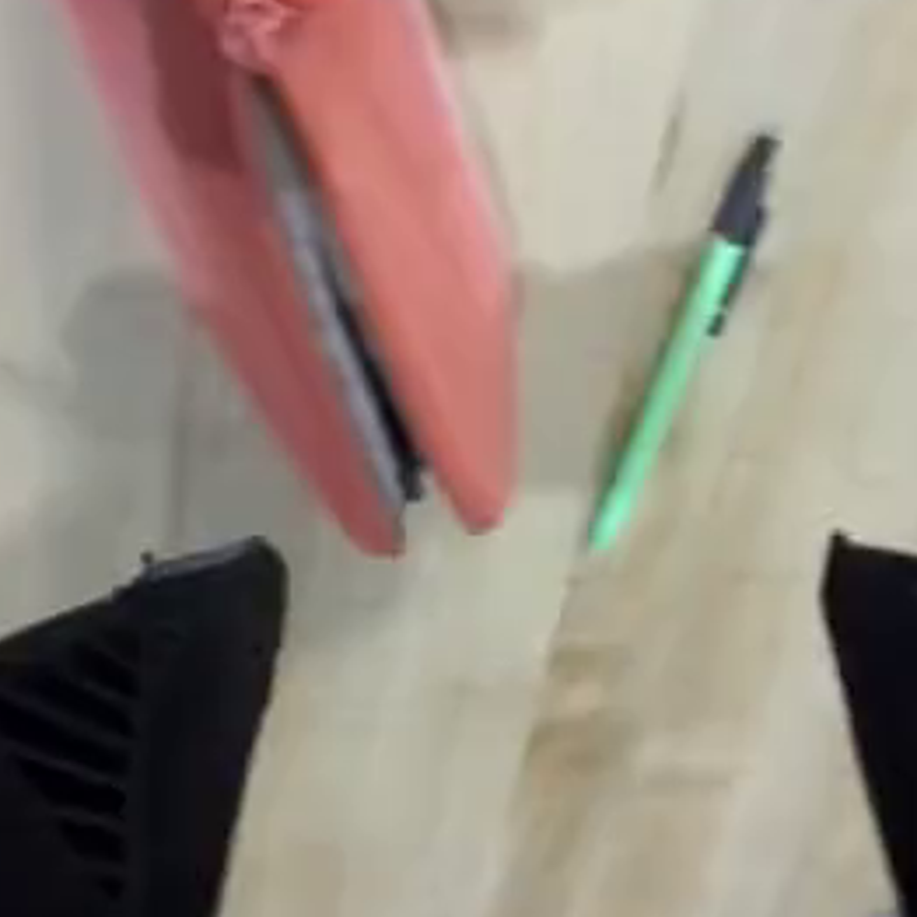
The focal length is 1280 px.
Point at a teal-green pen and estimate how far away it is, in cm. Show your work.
Location: (736, 225)
Opposite edges: (607, 549), (773, 137)
Apparent size = √((773 - 607)² + (549 - 137)²) = 444 px
True size ≈ 14.4 cm
Distance from the camera = focal length · true size / apparent size = 1280 · 14.4 / 444 = 41.5 cm
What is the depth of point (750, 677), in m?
0.488
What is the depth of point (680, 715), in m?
0.490
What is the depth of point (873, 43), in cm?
38.2
